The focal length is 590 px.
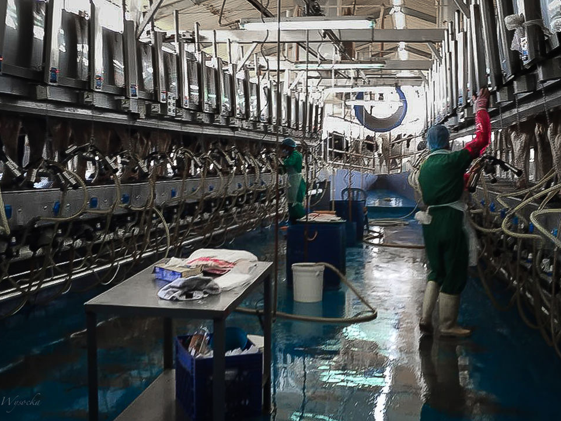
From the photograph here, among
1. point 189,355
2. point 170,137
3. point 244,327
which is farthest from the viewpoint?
point 170,137

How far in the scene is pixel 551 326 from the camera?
317 centimetres

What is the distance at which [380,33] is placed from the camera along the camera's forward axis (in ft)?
26.3

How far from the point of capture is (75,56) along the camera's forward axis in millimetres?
4217

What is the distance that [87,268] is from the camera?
504 cm

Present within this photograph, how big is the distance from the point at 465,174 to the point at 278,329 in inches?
79.9

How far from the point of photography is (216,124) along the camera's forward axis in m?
7.22

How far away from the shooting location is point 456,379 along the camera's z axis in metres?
3.15

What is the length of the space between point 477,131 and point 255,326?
2.04 meters

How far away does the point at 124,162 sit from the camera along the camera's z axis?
5.54 meters

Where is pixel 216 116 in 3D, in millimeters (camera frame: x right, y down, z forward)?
(-747, -1108, 7058)

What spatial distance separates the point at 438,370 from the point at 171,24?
9973 mm

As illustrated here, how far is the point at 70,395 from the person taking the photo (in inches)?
116

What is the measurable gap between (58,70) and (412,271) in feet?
13.4

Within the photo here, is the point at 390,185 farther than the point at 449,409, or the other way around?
the point at 390,185

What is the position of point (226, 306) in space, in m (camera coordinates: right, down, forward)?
(-0.18, 0.32, 2.00)

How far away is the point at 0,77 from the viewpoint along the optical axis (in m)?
3.62

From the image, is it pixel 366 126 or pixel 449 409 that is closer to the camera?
pixel 449 409

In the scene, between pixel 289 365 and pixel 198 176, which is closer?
pixel 289 365

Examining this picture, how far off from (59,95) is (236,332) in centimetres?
227

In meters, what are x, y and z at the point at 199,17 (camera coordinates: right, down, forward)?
(-1.60, -3.80, 11.84)

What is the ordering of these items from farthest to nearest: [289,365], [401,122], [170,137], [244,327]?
[401,122]
[170,137]
[244,327]
[289,365]

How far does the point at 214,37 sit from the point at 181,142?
4.65 ft
